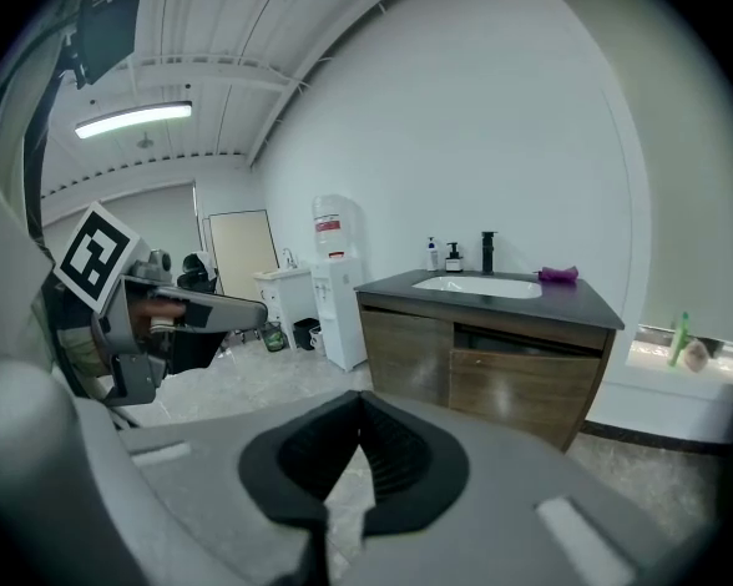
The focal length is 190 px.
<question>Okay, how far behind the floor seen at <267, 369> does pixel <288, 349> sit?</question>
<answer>1.2 feet more distance.</answer>
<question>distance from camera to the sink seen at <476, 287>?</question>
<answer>Depth: 2.2 feet.</answer>
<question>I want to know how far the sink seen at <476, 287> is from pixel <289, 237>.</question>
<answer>About 7.2 feet apart.</answer>
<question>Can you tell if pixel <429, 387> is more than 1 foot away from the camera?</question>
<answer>Yes.</answer>
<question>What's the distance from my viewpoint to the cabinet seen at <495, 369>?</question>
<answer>1.2 feet.</answer>
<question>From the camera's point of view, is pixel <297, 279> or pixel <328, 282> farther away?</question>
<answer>I'd go with pixel <297, 279>.</answer>
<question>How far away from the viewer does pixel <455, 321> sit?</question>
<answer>1.5 feet from the camera.</answer>
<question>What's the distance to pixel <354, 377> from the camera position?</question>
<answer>Somewhere near 4.3 feet.</answer>
